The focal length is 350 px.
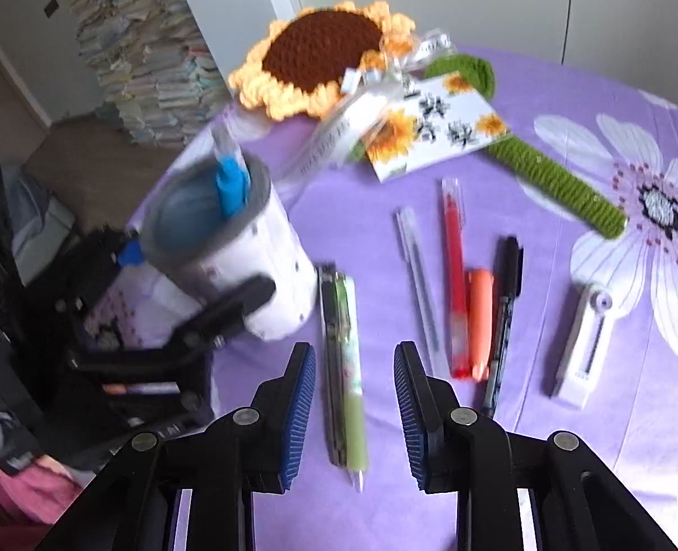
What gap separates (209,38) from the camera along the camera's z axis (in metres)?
0.630

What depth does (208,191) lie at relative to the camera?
0.170 meters

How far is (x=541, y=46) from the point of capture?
430 mm

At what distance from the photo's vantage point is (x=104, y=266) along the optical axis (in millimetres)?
162

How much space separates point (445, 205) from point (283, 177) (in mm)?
135

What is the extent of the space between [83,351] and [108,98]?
1.648m

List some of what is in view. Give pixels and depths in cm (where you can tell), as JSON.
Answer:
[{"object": "round table", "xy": [611, 411], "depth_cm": 14.1}, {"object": "green pen", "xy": [345, 372], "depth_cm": 18.7}, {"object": "orange highlighter", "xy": [480, 322], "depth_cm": 18.0}, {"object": "clear pen", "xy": [418, 272]}, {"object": "sunflower card", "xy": [432, 126], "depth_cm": 23.8}, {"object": "red pen", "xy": [453, 272], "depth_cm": 20.4}]

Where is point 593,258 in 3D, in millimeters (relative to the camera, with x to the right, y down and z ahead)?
(171, -10, 187)

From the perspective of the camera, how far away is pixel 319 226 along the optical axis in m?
0.251

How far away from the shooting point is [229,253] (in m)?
0.138

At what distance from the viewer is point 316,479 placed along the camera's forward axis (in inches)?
6.61

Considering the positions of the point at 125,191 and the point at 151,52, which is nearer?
the point at 151,52

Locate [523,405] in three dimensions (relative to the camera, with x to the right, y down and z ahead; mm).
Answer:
(100, 73, 160)

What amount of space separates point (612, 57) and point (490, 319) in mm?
585

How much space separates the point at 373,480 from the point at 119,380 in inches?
5.31

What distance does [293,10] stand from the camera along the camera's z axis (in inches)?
21.94

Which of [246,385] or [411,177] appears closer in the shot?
[246,385]

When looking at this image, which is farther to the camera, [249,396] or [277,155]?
[277,155]
